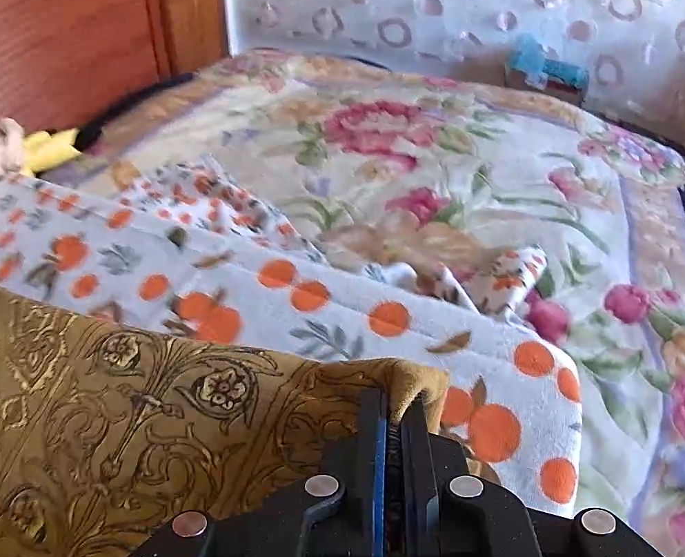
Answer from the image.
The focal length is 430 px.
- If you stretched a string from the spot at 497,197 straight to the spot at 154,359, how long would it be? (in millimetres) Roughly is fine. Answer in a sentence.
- The spot at 497,197 and the spot at 154,359 are 663 millimetres apart.
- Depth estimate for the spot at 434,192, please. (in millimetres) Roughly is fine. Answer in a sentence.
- From the lens, the spot at 434,192 is about 695 millimetres away.
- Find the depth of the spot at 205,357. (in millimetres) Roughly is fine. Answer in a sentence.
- The picture puts the spot at 205,357 at a depth of 149 millimetres.
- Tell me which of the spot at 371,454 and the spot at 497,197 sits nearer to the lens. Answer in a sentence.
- For the spot at 371,454 versus the spot at 497,197, closer to the camera is the spot at 371,454.
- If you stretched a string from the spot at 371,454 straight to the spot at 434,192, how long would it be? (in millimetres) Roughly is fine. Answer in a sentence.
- The distance of the spot at 371,454 from the spot at 434,192 is about 654 millimetres.
